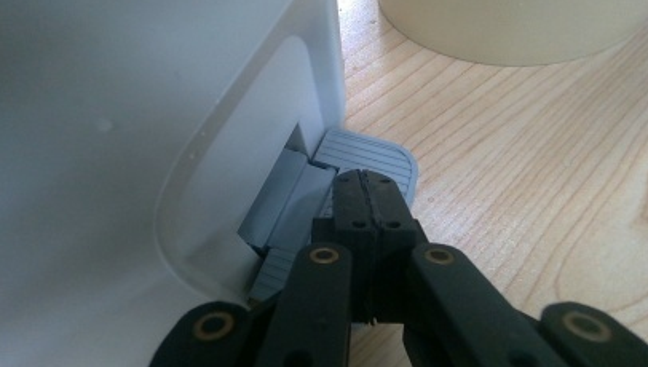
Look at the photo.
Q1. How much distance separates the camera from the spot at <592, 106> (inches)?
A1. 5.2 in

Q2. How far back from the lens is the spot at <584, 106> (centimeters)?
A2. 13.4 cm

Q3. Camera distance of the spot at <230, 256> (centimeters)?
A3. 9.8 cm

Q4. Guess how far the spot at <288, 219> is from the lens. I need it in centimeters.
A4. 10.1 cm

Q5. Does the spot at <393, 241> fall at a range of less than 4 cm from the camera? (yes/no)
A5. no

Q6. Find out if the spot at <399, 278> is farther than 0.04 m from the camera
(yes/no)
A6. yes

